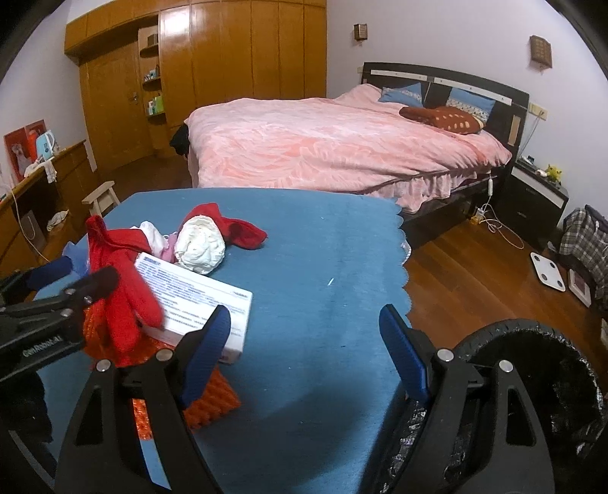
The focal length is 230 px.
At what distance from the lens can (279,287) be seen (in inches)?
9.57

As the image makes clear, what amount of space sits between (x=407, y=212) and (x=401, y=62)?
7.035 ft

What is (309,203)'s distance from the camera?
37.2cm

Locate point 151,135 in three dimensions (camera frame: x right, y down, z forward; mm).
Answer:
(-2043, -1511, 2318)

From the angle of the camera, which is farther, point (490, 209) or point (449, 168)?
point (490, 209)

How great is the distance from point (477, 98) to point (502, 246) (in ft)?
3.916

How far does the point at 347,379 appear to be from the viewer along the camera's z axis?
0.166m

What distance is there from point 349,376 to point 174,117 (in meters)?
3.122

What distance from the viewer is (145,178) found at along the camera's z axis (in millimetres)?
1978

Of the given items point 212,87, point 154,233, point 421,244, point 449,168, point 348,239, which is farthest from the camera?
point 212,87

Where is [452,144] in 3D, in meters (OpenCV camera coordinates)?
(0.676, -0.484, 0.833)

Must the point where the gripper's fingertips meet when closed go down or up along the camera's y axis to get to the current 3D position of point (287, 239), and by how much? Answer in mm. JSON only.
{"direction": "up", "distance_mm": 50}

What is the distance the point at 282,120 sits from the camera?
2.737 ft

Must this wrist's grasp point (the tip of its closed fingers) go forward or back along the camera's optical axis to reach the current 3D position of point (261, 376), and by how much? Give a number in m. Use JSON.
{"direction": "forward", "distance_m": 0.039}

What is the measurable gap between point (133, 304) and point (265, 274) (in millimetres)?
152

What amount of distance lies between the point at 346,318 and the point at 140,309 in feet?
0.574

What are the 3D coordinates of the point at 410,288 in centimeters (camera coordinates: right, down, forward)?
(42.9, 15.6, 86.9)

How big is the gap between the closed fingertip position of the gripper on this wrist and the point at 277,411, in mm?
91

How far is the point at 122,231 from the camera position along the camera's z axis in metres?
0.170

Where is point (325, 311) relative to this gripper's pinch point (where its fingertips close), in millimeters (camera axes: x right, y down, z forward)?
(19, 23, 90)

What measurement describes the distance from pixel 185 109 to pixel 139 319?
304.3 cm

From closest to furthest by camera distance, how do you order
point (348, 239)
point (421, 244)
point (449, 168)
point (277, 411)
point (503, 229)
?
point (277, 411)
point (348, 239)
point (449, 168)
point (421, 244)
point (503, 229)

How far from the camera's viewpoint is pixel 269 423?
13.7cm

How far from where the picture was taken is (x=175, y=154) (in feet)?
8.111

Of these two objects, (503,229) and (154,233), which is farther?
(503,229)

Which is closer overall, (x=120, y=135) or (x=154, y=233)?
(x=154, y=233)

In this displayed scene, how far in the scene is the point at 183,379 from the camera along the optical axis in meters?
0.061
